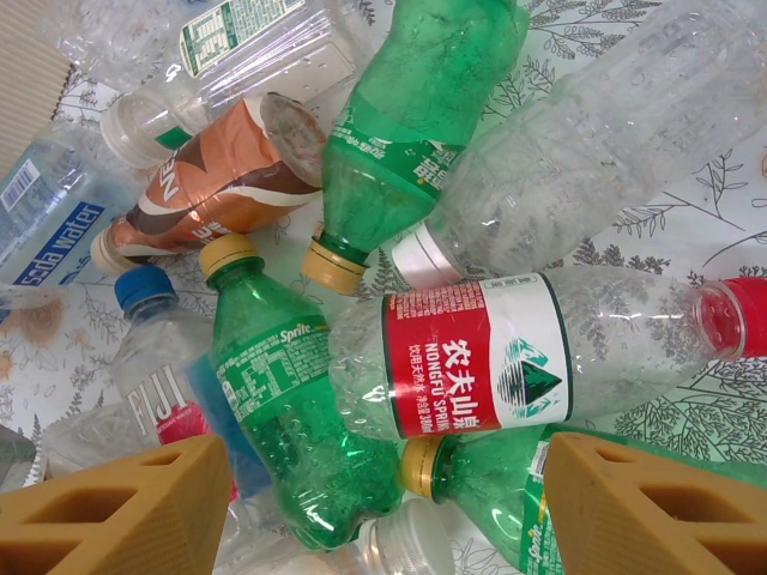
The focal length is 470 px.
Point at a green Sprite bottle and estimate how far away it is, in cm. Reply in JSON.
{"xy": [288, 407], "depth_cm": 20.8}
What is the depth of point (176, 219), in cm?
24.8
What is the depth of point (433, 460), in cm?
21.3
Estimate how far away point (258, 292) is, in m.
0.234
